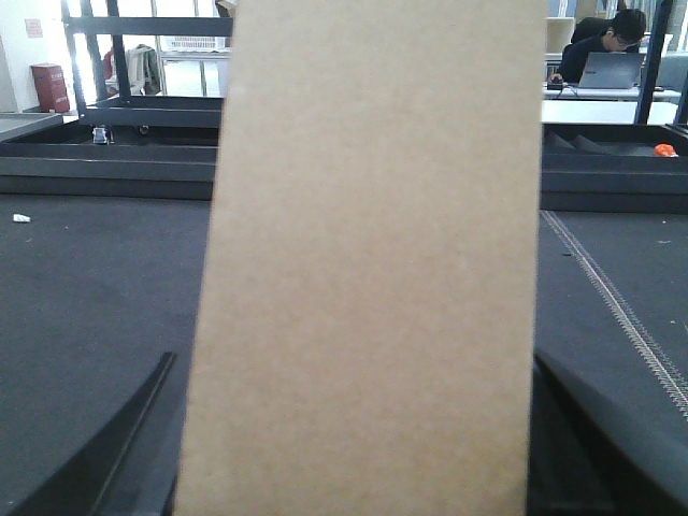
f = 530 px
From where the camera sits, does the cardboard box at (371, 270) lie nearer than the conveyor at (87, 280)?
Yes
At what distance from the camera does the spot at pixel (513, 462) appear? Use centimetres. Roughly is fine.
About 9 centimetres
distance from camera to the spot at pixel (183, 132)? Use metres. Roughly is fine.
About 1.76 metres
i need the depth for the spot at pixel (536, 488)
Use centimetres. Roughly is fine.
About 8 centimetres
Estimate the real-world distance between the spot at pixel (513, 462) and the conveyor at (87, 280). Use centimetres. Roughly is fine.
About 83 centimetres
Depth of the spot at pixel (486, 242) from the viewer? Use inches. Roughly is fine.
About 4 inches
